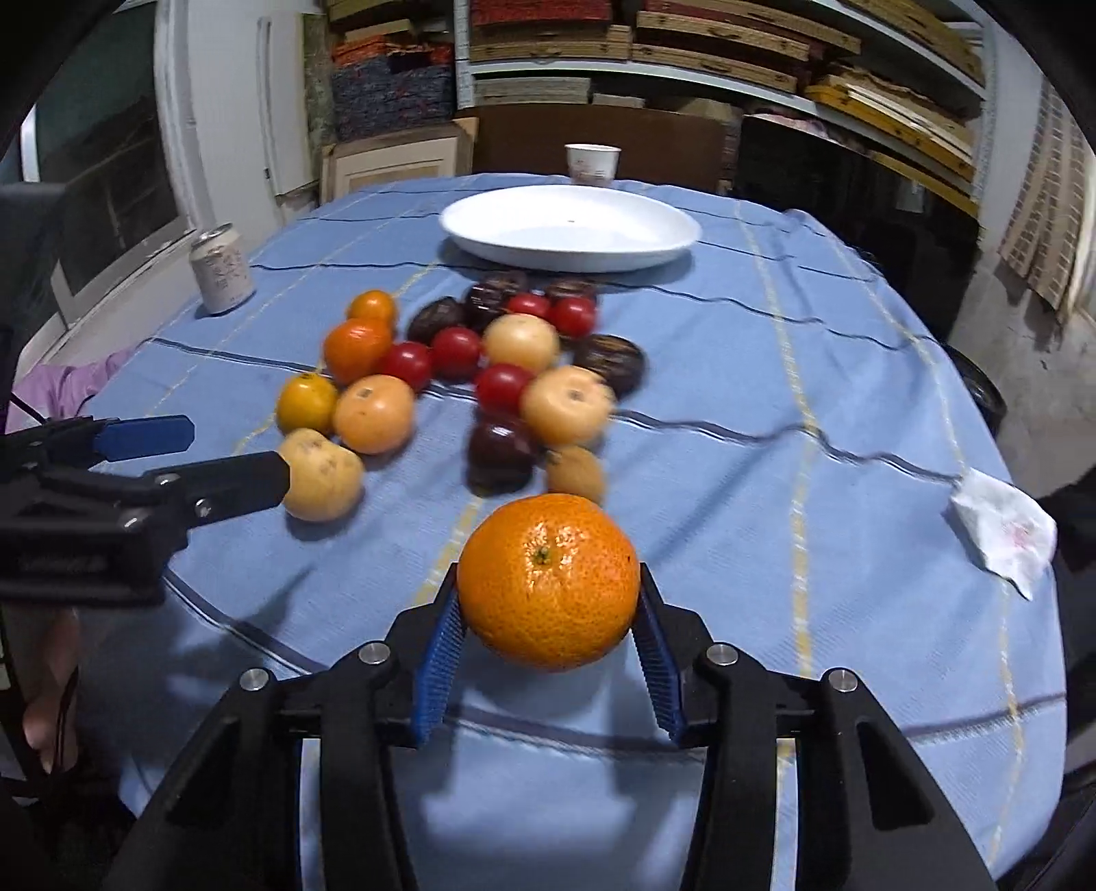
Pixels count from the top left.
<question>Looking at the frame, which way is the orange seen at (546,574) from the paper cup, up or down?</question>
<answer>down</answer>
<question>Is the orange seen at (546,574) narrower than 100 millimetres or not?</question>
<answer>yes</answer>
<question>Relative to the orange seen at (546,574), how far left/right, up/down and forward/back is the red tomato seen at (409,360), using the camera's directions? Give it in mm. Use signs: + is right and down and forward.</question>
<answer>[-76, -81, +123]</answer>
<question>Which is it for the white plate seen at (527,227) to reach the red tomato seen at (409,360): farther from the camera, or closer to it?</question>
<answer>closer</answer>
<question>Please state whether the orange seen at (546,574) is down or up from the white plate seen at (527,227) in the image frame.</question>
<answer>down</answer>
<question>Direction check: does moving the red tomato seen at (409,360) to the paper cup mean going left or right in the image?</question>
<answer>right</answer>
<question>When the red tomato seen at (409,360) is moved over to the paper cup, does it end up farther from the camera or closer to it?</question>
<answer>farther</answer>
